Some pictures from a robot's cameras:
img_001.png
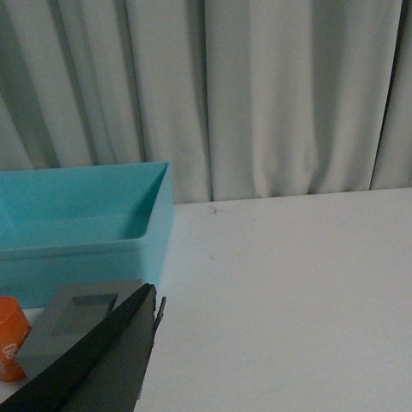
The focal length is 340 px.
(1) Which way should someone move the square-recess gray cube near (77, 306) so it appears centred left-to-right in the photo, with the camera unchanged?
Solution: Right.
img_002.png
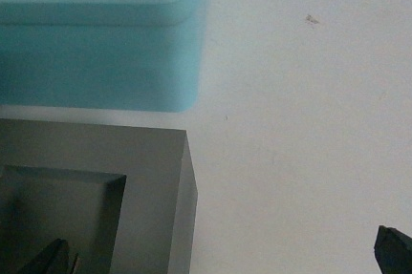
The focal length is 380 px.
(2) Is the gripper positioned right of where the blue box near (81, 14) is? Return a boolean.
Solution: True
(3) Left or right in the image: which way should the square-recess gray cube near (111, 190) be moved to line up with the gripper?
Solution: Right.
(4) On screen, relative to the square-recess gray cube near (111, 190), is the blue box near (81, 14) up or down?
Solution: Up.
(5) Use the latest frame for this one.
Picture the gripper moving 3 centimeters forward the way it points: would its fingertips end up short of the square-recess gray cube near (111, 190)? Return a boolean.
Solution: True
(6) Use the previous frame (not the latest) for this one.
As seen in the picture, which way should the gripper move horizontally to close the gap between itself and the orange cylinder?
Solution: Left.
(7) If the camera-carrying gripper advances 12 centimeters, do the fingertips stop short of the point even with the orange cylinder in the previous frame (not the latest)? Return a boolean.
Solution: True
